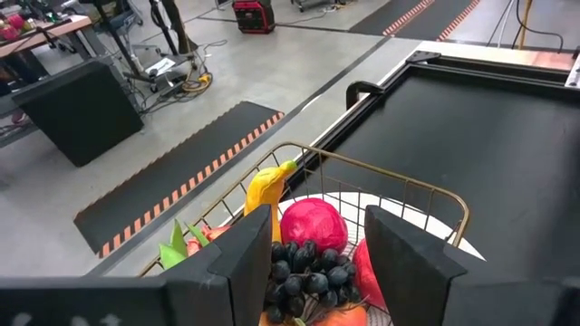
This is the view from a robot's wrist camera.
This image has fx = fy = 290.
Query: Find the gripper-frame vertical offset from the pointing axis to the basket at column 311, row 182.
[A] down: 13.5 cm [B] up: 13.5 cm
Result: [A]
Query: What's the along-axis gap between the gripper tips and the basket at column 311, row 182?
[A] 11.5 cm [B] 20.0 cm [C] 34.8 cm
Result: [C]
